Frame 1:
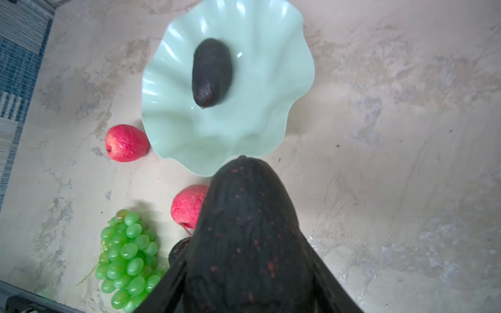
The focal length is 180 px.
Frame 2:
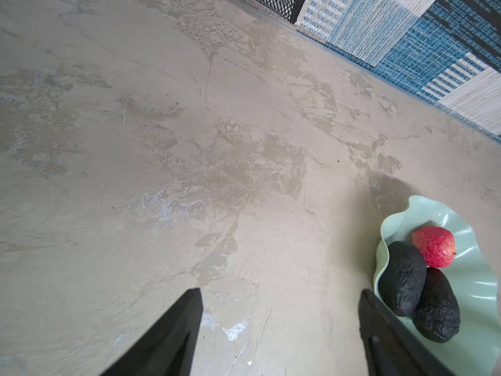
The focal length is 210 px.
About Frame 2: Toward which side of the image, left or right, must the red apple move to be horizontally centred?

left

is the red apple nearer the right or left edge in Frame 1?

left

